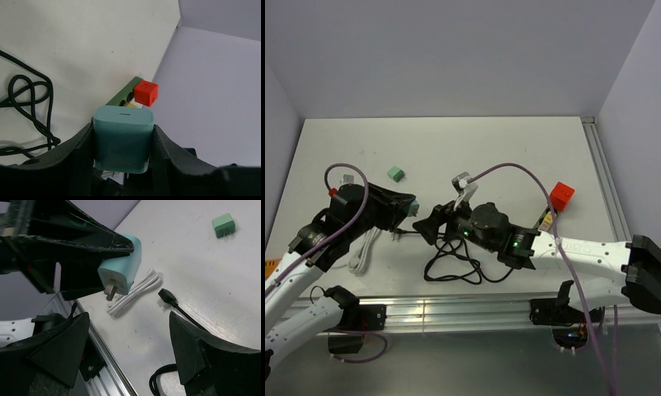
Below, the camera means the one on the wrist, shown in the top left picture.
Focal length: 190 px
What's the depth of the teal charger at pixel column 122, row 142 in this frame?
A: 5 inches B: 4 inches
A
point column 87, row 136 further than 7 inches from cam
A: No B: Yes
A
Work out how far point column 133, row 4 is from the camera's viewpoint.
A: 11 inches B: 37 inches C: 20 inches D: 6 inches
C
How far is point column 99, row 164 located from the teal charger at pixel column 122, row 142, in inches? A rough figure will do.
1 inch
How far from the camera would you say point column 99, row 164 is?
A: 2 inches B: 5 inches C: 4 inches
B
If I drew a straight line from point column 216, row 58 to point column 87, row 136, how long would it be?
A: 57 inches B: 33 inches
B
